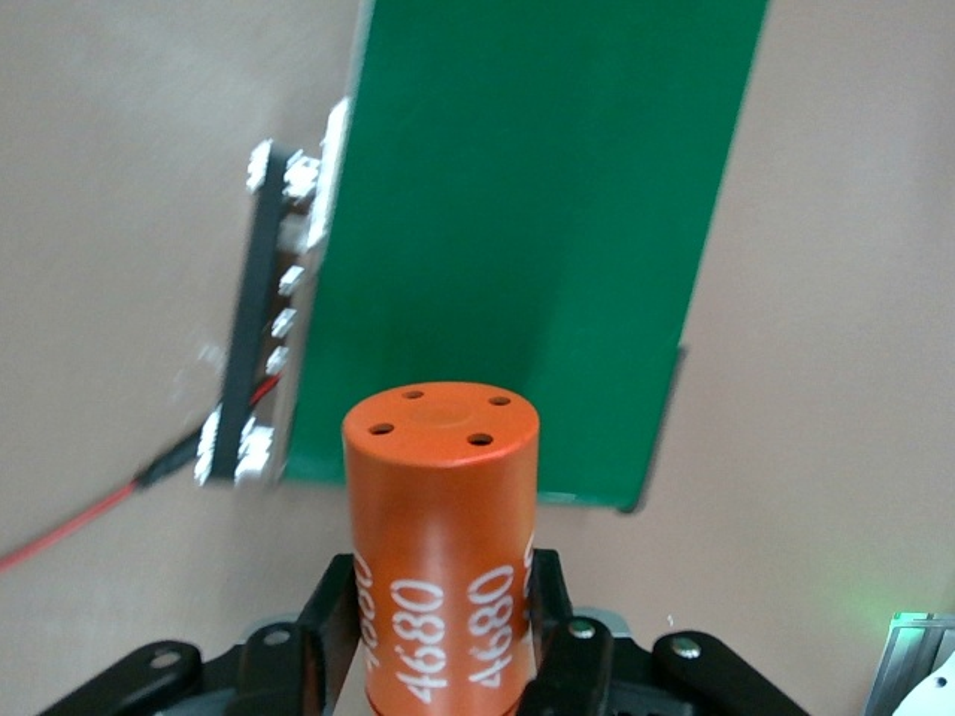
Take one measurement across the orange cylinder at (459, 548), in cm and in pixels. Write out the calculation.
Actual span ~ 4.0 cm
Edges: (355, 548), (530, 548)
Span in the image = 530 - 355 = 175 px
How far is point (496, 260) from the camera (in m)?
0.214
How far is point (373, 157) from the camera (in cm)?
19.4
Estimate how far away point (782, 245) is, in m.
0.339
